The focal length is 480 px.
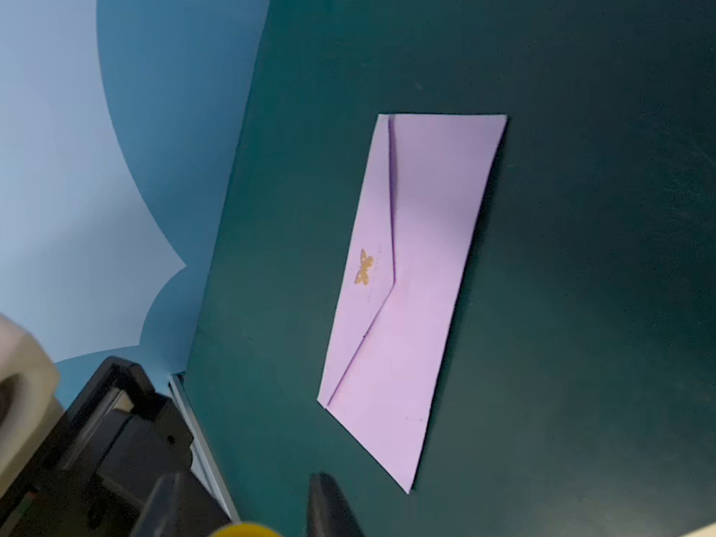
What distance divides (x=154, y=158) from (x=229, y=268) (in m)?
0.16

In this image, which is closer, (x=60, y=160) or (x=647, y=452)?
(x=647, y=452)

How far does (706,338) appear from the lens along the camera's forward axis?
0.23 meters

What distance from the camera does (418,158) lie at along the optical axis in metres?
0.35

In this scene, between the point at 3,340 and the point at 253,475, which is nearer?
the point at 3,340

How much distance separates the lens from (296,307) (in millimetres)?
446

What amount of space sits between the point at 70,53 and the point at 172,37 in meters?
0.12

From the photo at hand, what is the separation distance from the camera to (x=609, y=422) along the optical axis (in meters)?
0.25

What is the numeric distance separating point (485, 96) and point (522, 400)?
162 millimetres

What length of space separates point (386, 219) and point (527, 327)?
12.2cm

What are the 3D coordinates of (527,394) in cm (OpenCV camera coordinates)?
(7.9, 5.7, 27.8)

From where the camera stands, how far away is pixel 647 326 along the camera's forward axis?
0.797 feet

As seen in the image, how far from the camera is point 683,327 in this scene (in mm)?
234

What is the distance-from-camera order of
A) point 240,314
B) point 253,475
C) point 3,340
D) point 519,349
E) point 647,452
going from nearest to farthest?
point 3,340 < point 647,452 < point 519,349 < point 253,475 < point 240,314

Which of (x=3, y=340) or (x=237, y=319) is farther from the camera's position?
(x=237, y=319)

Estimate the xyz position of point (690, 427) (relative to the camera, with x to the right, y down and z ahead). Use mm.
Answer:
(121, 56, 230)

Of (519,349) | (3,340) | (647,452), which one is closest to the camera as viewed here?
(3,340)

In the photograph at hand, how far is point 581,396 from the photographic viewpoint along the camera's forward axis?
0.851 ft

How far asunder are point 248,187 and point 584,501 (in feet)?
1.36

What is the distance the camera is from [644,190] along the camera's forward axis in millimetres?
247

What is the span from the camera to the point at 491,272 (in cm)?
30.0

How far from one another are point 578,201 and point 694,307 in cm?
6.2

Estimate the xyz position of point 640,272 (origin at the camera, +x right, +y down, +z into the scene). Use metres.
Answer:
(0.114, 0.000, 0.246)
